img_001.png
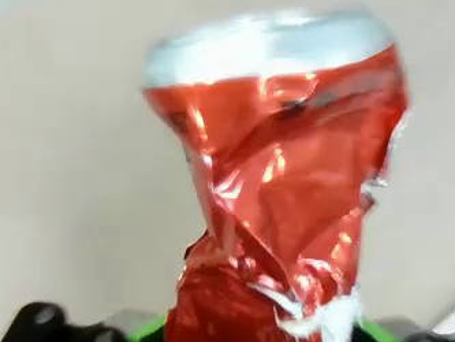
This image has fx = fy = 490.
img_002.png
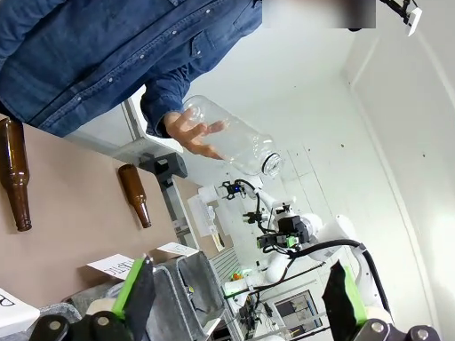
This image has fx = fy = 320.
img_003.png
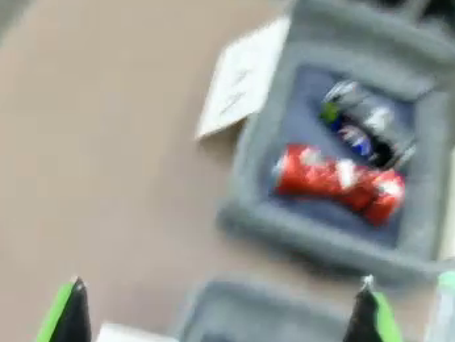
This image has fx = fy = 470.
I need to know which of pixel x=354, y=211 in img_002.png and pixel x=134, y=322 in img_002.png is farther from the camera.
pixel x=354, y=211 in img_002.png

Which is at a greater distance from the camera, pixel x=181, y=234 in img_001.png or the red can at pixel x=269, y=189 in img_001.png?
pixel x=181, y=234 in img_001.png

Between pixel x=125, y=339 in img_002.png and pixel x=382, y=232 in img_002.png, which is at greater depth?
pixel x=382, y=232 in img_002.png

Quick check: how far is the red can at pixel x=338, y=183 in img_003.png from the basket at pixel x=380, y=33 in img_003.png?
195 millimeters

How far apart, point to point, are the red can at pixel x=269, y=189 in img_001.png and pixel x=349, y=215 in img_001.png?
21 millimeters

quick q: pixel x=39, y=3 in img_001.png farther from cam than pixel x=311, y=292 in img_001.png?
yes

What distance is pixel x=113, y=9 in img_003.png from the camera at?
638 millimeters

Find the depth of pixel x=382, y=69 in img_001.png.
116 millimeters

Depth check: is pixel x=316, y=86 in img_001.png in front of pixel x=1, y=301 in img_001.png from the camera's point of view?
yes

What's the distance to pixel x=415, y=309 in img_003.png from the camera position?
450 millimeters

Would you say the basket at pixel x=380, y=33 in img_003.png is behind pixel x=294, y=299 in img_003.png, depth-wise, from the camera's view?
yes

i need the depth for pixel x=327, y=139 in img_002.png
3508 millimeters

